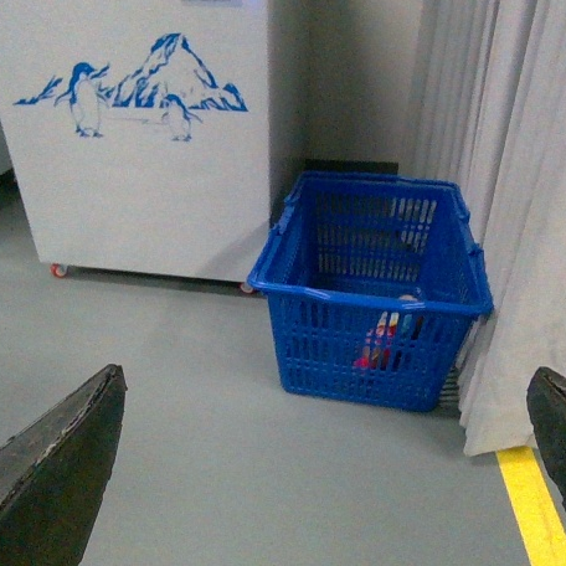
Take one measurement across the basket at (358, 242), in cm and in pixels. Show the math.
Real span ≈ 32.6 cm
Opposite edges: (252, 271), (492, 305)
Span in the image = √((492 − 252)² + (305 − 271)²) = 242 px
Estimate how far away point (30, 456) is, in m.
0.073
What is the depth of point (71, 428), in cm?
7.9
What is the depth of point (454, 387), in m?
0.857
